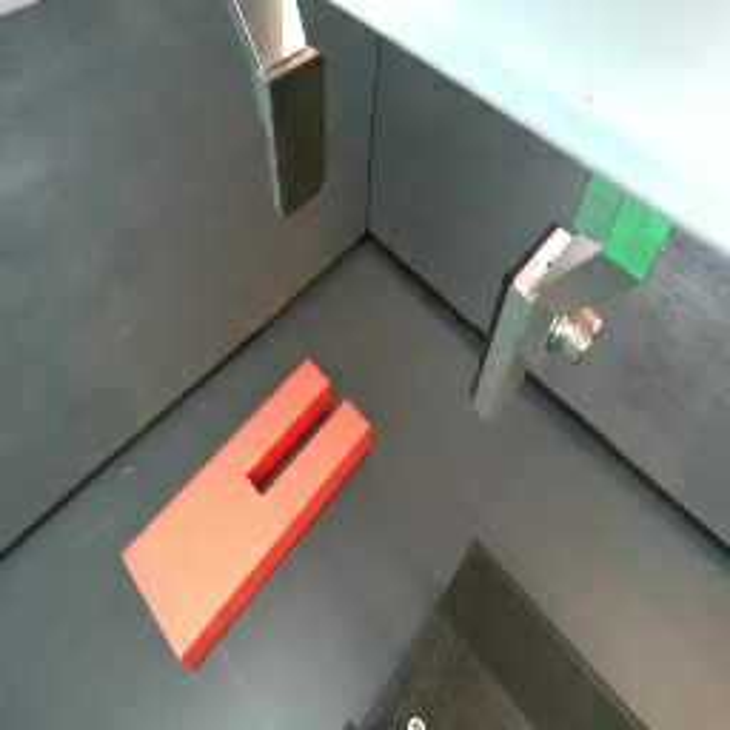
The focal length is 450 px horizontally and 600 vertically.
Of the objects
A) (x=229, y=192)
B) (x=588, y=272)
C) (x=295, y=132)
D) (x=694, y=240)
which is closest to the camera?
(x=588, y=272)

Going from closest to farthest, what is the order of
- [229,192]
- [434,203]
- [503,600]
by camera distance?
[503,600] < [229,192] < [434,203]

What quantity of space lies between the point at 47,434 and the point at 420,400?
0.834 feet

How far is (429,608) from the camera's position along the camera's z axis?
0.881ft

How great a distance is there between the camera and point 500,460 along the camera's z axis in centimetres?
31.3

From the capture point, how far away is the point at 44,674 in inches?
10.00

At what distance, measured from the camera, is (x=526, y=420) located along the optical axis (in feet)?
1.07

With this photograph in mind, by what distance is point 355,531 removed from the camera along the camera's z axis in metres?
0.29

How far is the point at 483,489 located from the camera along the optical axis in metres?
0.30

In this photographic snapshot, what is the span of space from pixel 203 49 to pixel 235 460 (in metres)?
0.23

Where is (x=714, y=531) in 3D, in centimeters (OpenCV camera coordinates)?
(22.5, 7.7, 27.8)

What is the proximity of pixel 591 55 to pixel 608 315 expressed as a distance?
0.929 ft

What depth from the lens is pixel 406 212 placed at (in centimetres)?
38.7

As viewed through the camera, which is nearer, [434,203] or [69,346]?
[69,346]

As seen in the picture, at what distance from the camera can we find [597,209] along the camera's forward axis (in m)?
0.10

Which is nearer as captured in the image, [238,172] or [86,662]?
[86,662]

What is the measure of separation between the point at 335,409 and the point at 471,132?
0.20 metres

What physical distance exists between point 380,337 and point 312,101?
0.21 metres

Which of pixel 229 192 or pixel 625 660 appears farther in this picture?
pixel 229 192

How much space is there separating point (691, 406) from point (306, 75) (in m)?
0.28

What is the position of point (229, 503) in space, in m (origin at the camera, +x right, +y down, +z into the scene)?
(-0.078, 0.062, 0.274)

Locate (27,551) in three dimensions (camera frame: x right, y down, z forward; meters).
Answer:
(-0.212, 0.089, 0.285)

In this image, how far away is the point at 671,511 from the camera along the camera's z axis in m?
0.29
